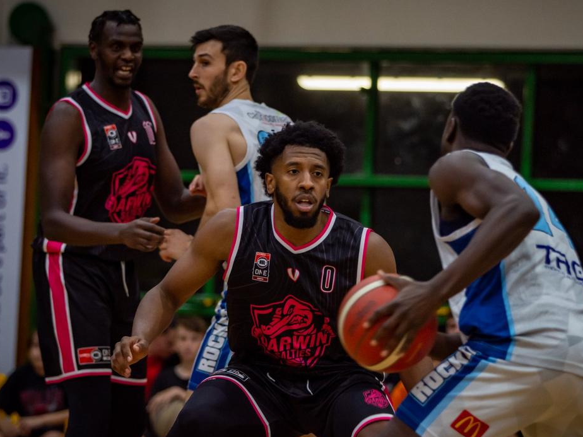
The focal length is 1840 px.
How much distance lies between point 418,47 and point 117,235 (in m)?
7.71

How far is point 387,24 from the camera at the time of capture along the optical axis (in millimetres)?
15147

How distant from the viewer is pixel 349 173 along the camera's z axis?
50.4 feet

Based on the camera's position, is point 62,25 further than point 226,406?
Yes

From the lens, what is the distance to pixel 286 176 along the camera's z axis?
742 cm

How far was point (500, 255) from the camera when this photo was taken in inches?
221

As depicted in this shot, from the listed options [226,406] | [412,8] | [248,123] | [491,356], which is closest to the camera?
[491,356]

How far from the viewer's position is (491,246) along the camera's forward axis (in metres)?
5.57

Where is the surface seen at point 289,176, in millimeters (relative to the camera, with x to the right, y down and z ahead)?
(-6, -170, 7406)

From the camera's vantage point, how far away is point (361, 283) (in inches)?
237

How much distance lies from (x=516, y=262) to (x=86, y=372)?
252 cm

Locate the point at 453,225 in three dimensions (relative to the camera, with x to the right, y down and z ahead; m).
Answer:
(0.55, 0.02, 6.29)

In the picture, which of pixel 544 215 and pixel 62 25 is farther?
pixel 62 25

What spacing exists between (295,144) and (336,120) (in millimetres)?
7912

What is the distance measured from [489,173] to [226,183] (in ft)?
7.91

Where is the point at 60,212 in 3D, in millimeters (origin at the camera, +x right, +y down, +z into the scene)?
(-1009, -25, 8020)

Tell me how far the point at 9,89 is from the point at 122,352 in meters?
9.28

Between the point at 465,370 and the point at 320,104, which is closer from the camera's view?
the point at 465,370

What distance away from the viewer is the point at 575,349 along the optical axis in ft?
19.1

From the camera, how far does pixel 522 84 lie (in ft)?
49.0

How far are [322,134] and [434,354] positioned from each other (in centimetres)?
116

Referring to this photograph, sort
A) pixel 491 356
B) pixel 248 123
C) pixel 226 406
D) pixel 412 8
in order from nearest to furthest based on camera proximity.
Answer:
pixel 491 356, pixel 226 406, pixel 248 123, pixel 412 8

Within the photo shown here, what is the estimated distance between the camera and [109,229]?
7.81 metres
